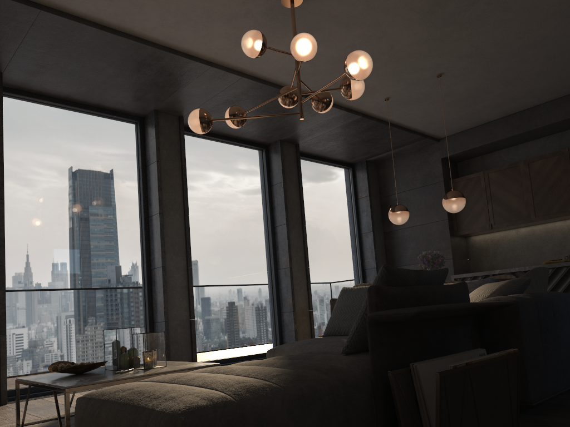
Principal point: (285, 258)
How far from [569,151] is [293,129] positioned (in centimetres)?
356

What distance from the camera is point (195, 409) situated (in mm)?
1482

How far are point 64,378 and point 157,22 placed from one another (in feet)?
9.56

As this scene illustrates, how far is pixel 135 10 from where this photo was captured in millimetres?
3881

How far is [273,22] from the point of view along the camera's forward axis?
4182 mm

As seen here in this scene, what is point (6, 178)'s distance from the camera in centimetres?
474

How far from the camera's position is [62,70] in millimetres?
4603

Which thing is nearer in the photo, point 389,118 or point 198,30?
point 198,30

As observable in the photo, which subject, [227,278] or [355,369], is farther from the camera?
[227,278]

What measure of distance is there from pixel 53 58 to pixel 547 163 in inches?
235

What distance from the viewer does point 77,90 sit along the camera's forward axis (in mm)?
5016

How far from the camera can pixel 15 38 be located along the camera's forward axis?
13.3ft

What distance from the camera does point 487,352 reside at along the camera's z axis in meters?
2.50

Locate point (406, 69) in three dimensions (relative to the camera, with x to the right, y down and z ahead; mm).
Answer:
(1284, -2004, 5212)

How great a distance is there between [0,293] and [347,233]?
5196 millimetres

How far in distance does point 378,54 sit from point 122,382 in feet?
12.9

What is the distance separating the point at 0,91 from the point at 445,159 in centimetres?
593

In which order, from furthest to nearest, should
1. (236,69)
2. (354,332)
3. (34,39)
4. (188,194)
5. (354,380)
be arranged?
1. (188,194)
2. (236,69)
3. (34,39)
4. (354,332)
5. (354,380)

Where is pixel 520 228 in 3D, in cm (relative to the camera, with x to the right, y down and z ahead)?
(339, -44, 709)

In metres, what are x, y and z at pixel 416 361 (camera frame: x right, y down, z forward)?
(0.57, 0.45, 2.12)

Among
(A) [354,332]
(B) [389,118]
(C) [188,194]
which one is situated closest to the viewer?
(A) [354,332]

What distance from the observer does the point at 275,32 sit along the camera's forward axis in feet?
14.2

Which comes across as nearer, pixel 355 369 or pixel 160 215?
pixel 355 369
